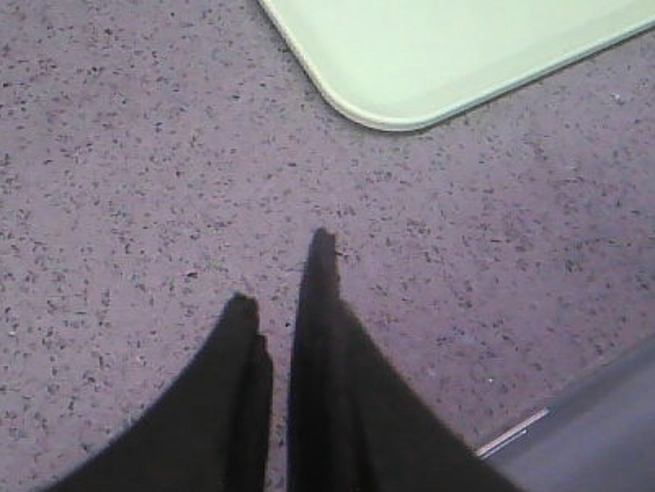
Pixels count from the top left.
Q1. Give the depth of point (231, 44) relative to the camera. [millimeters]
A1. Looks like 342 millimeters.

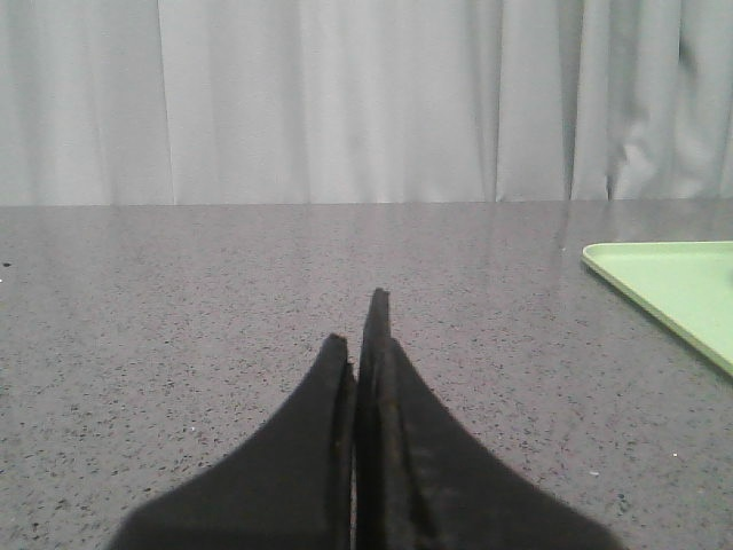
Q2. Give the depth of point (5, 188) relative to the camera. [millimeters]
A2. Looks like 741 millimeters.

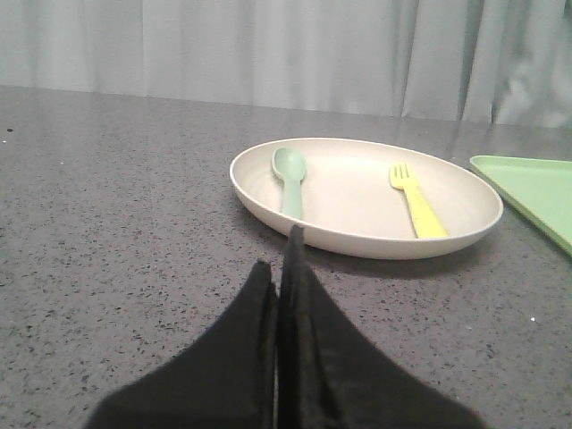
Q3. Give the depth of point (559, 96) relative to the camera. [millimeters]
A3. Looks like 772 millimeters.

